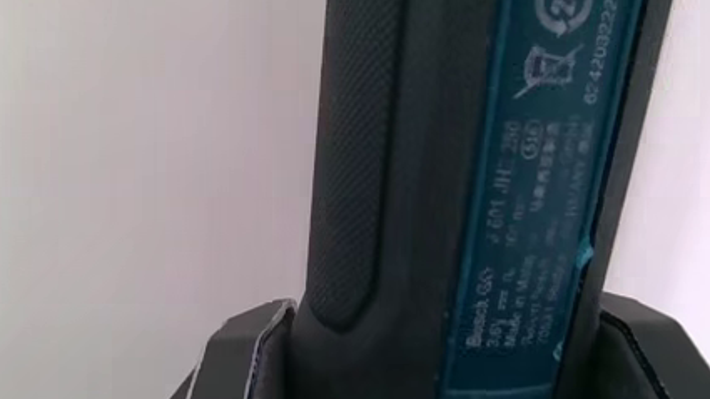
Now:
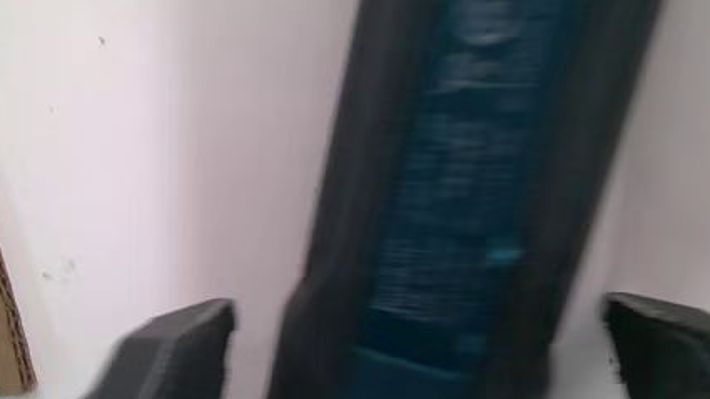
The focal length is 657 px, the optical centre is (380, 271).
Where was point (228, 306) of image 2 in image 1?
on the gripper
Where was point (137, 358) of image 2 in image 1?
on the gripper
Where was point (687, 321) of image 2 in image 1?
on the gripper
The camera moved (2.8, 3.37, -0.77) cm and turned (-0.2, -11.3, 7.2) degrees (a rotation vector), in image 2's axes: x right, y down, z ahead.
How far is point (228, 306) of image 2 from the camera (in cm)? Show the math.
Same point in image 1: it moves with the camera, so can't triangulate
Depth ~ 10.1 cm
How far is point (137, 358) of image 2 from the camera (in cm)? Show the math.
Same point in image 1: it moves with the camera, so can't triangulate
Depth ~ 7.6 cm
